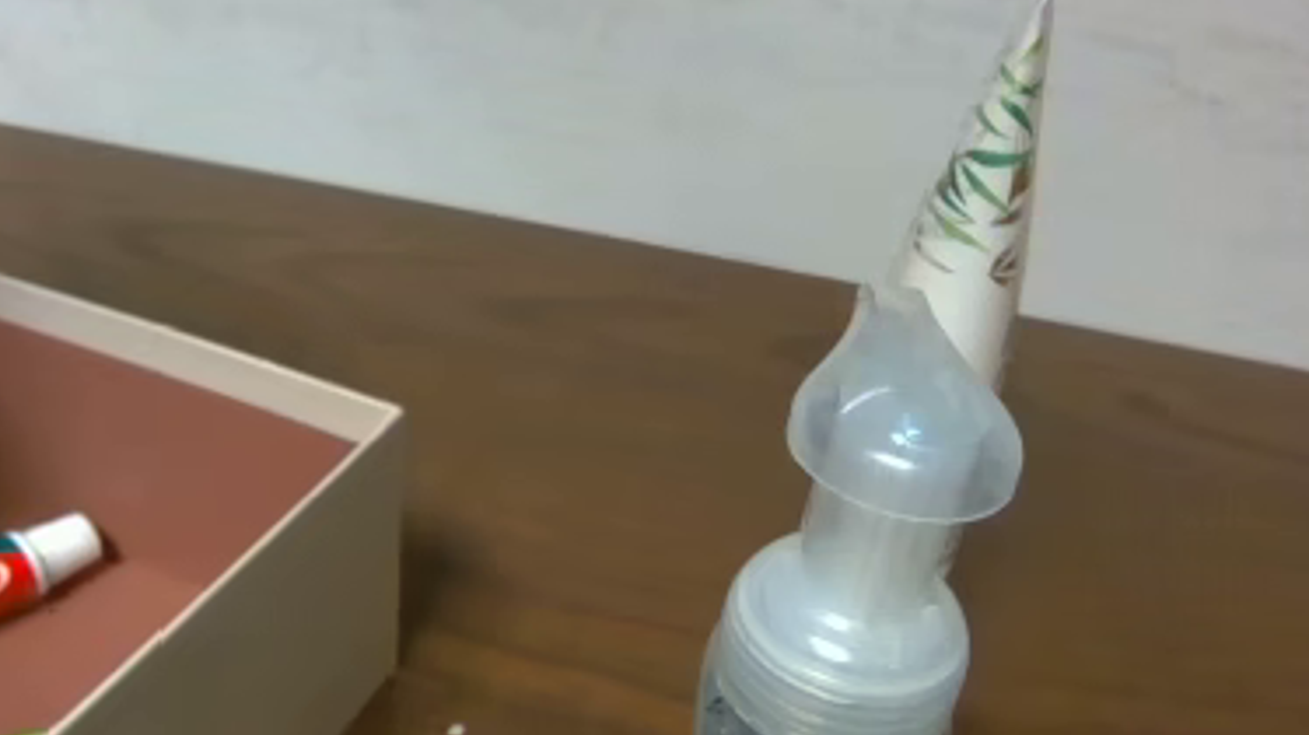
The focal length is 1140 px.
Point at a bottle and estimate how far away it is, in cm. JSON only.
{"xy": [838, 645], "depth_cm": 17.0}
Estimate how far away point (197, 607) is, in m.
0.225
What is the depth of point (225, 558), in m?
0.356
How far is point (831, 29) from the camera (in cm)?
53.3
